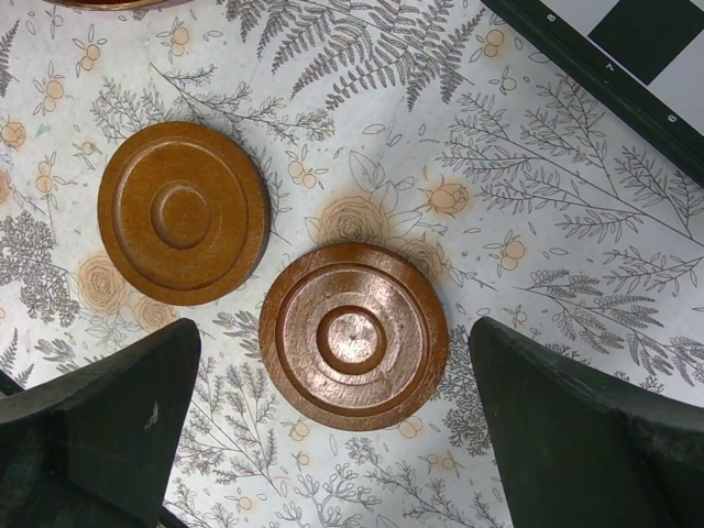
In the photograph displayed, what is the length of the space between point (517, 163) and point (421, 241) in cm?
6.4

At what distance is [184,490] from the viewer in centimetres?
31.8

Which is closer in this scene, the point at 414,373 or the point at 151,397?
the point at 151,397

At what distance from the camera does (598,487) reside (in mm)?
78

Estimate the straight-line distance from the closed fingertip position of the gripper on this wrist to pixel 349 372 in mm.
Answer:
134

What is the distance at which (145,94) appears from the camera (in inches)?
11.27

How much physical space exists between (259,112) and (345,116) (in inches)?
2.02

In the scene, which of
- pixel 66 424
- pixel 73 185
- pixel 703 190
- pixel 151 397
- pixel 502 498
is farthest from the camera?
pixel 73 185

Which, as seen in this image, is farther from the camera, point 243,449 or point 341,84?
point 243,449

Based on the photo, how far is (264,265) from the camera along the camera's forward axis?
286mm

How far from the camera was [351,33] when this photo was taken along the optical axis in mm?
259

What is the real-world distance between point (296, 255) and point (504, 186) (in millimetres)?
122

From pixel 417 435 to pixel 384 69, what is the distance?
0.683 feet

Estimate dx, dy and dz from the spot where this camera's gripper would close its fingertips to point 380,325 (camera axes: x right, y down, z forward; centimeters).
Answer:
(2.1, 1.4, 12.0)

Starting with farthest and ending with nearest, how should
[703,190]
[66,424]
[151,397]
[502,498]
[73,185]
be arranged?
[73,185] > [502,498] > [703,190] > [151,397] > [66,424]

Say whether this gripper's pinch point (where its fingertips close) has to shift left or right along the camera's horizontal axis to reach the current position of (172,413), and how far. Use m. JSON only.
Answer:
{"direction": "left", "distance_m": 0.041}

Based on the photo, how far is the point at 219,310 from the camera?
296 mm

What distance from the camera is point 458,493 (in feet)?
0.921

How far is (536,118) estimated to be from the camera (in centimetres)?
24.7

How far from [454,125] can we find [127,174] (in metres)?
0.193

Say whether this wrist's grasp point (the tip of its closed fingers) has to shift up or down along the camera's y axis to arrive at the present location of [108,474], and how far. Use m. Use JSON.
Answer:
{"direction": "down", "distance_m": 0.020}

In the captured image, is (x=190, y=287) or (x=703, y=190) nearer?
(x=703, y=190)

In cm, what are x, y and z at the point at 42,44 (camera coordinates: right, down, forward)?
(-19.8, -14.0, 29.5)

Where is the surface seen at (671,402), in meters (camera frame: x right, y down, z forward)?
(0.055, 0.024, 0.082)

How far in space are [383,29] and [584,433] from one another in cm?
23.4

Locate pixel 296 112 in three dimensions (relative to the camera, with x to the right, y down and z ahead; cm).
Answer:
(-3.2, -8.6, 27.0)

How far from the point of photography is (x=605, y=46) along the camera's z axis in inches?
8.59
